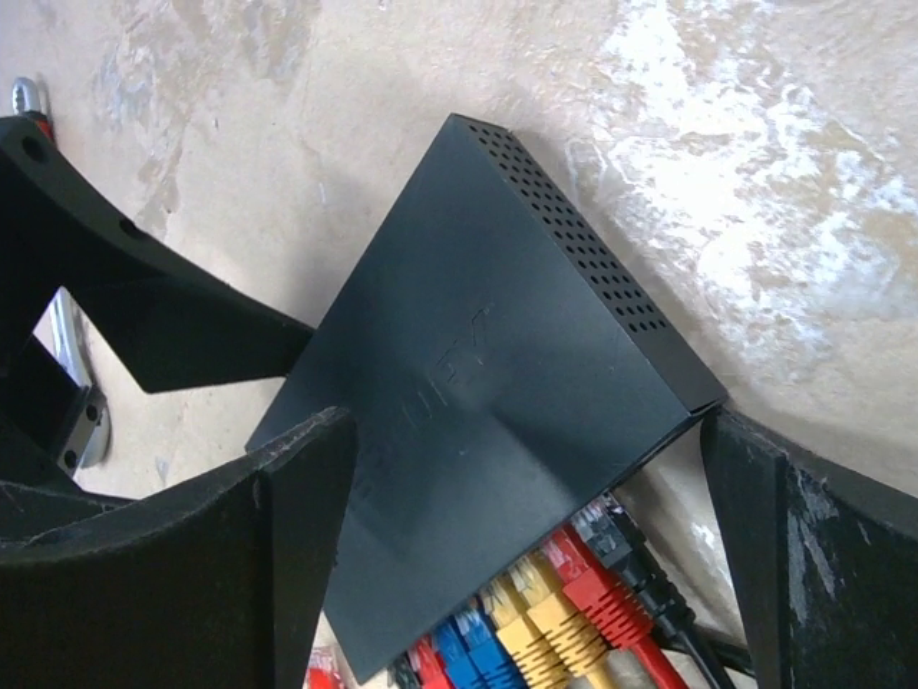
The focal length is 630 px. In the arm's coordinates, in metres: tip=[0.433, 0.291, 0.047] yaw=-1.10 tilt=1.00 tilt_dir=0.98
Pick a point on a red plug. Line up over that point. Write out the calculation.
Red plug: pixel (593, 589)
Going straight down, the gripper lands at: (538, 460)
Offset right in the picture: about 0.008 m
Offset up in the picture: about -0.033 m
Picture right, in the arm's axes = (cos(yaw), sin(yaw)) = (cos(-1.10), sin(-1.10)) = (0.454, -0.891)
Picture up, in the arm's axes = (-sin(yaw), cos(yaw)) = (0.891, 0.454)
Move = offset right * picture right + offset up * picture up = 0.008 * (0.454, -0.891) + (-0.033) * (0.891, 0.454) = (-0.026, -0.022) m
Goal = tip + move = (0.433, 0.291) + (-0.026, -0.022) = (0.407, 0.269) m
Length of the move = sqrt((-0.026)^2 + (-0.022)^2) = 0.034 m
Lined up already (within 0.02 m)? 0.034 >= 0.02, so no
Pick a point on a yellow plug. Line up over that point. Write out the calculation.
Yellow plug: pixel (571, 635)
Going straight down, the gripper lands at: (538, 460)
Offset right in the picture: about -0.001 m
Offset up in the picture: about -0.048 m
Picture right, in the arm's axes = (cos(yaw), sin(yaw)) = (cos(-1.10), sin(-1.10)) = (0.454, -0.891)
Picture up, in the arm's axes = (-sin(yaw), cos(yaw)) = (0.891, 0.454)
Move = offset right * picture right + offset up * picture up = -0.001 * (0.454, -0.891) + (-0.048) * (0.891, 0.454) = (-0.043, -0.021) m
Goal = tip + move = (0.433, 0.291) + (-0.043, -0.021) = (0.390, 0.270) m
Length of the move = sqrt((-0.043)^2 + (-0.021)^2) = 0.048 m
Lined up already (within 0.02 m)? 0.048 >= 0.02, so no
